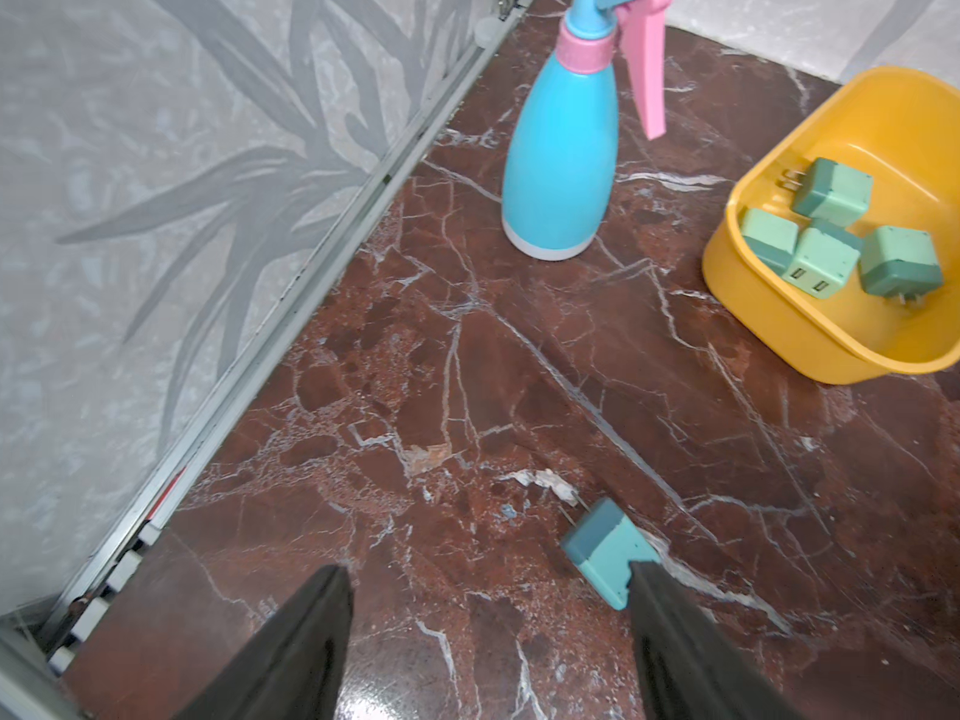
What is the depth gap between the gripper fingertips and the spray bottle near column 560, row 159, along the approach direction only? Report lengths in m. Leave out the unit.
0.221
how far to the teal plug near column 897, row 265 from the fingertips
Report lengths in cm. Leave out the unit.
39.3
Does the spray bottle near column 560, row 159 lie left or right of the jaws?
right
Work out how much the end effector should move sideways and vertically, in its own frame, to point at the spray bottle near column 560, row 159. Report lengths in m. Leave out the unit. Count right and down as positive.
(0.047, -0.073)
